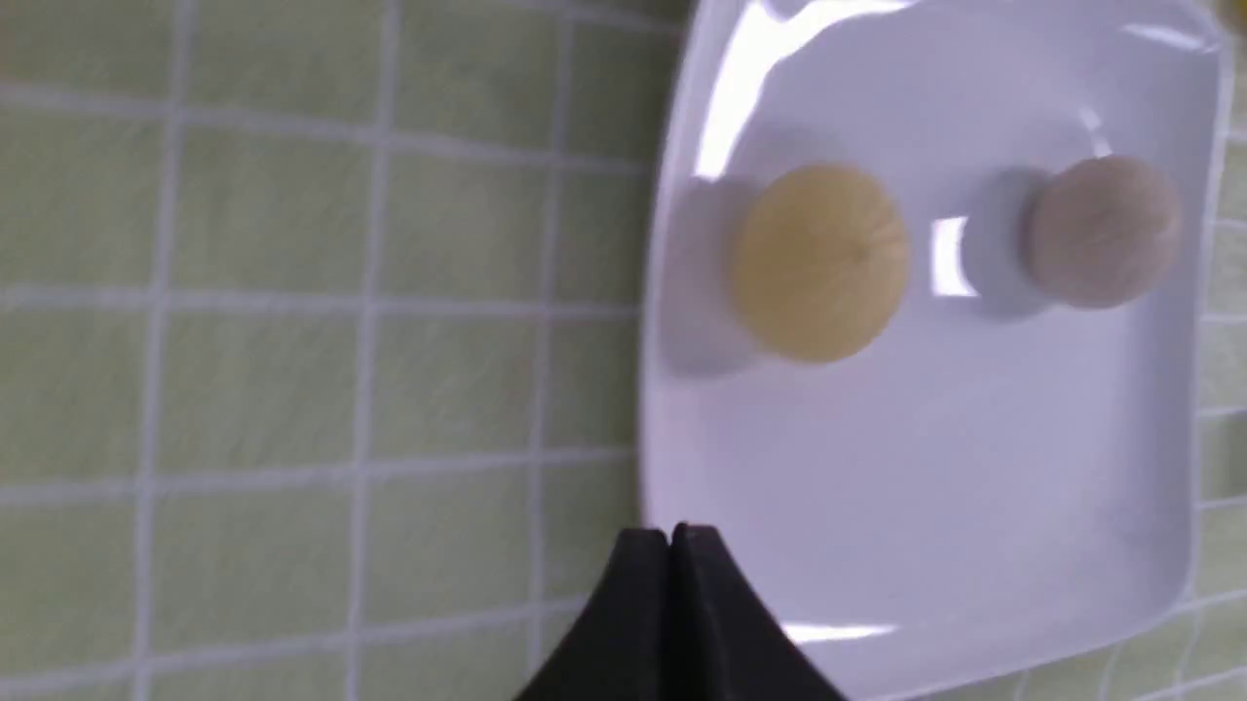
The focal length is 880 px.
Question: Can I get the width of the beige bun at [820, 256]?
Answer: around 4.9 cm

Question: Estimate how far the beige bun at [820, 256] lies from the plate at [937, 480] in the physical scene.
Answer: around 11.1 cm

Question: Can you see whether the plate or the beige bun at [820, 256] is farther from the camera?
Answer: the plate

